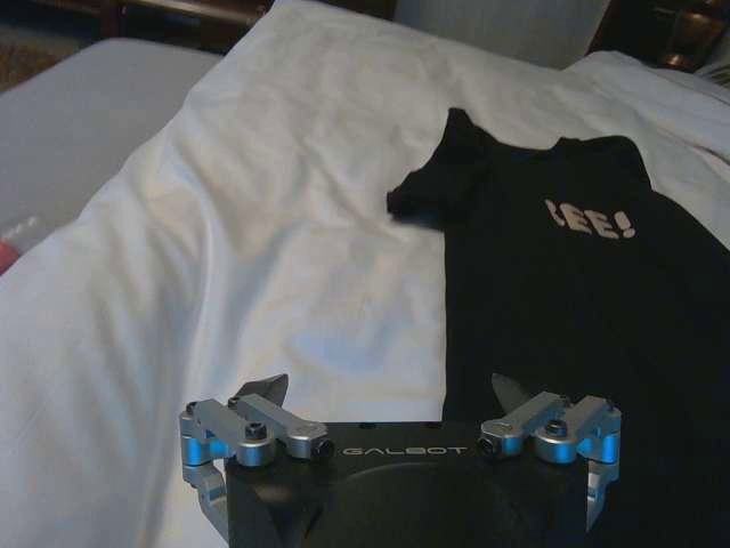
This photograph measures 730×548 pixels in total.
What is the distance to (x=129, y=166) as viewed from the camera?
499 millimetres

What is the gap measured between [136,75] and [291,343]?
116.0cm

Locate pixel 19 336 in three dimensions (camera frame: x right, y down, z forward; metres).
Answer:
(-0.202, 0.033, 0.259)

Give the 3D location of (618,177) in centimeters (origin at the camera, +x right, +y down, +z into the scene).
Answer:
(37.0, -14.9, 65.5)

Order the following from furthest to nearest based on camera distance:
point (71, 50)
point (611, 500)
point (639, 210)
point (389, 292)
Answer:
point (71, 50) → point (639, 210) → point (389, 292) → point (611, 500)

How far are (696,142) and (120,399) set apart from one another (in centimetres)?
127.4

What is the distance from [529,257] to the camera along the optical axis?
1.477 feet

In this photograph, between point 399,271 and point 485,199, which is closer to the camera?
point 399,271

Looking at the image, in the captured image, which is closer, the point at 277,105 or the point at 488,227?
the point at 488,227

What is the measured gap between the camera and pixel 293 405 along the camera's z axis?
0.962 feet

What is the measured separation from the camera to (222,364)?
32.1 centimetres

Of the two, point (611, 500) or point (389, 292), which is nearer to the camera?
point (611, 500)

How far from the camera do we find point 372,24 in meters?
1.337

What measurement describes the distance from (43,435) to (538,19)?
383.7cm

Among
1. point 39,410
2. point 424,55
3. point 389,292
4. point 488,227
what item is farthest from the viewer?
point 424,55

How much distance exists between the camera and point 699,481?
0.963 ft

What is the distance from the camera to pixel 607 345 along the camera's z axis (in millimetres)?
374

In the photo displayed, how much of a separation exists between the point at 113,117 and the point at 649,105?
1354 mm

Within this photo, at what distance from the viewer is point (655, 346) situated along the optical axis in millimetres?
391

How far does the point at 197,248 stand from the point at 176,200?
7.1cm

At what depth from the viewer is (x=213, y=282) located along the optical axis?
0.366m

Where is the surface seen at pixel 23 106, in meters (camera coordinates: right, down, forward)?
(-0.703, -0.354, 0.915)

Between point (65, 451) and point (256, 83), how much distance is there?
2.169ft
